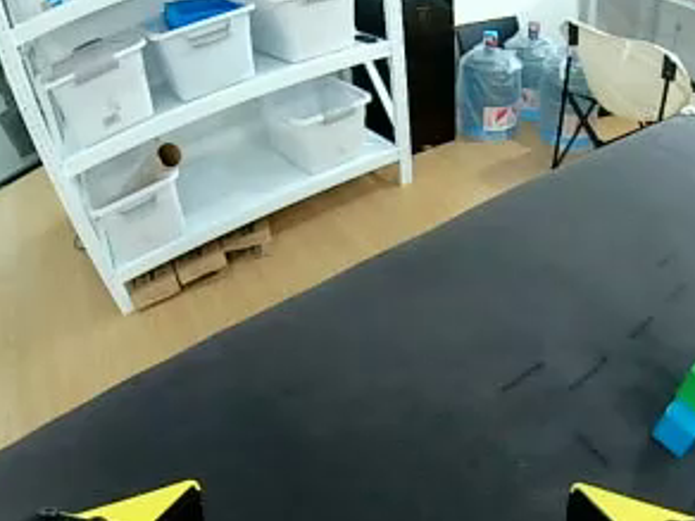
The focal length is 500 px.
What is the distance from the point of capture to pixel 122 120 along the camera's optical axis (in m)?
1.245

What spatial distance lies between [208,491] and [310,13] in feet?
4.566

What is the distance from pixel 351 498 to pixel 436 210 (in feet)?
5.005

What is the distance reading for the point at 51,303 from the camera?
1645 mm

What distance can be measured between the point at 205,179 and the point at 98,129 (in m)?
0.561

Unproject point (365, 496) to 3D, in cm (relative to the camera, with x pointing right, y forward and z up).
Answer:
(1.0, 29.8, -15.2)

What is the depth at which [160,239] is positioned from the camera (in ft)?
4.960

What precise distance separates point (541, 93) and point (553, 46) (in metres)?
0.234

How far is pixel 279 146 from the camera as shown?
1.798 m

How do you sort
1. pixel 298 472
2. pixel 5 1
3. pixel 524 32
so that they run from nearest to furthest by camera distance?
pixel 298 472 → pixel 5 1 → pixel 524 32

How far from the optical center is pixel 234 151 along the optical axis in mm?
1877

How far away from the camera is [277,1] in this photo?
1.304 metres

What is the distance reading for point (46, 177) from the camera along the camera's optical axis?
249.3 cm

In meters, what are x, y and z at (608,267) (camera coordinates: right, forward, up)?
(0.245, 0.428, -0.003)

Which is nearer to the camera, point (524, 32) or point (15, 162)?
point (524, 32)

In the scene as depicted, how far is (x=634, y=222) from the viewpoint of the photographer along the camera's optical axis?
18.69 inches

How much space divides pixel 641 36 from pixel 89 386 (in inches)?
133.58

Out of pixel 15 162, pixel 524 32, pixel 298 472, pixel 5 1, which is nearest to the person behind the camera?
pixel 298 472

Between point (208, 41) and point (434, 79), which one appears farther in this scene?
point (434, 79)

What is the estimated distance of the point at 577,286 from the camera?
415 mm

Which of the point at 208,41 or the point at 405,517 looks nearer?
the point at 405,517

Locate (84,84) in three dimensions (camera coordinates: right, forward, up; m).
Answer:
(-0.684, 1.120, 0.468)

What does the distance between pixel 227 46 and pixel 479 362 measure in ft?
4.021
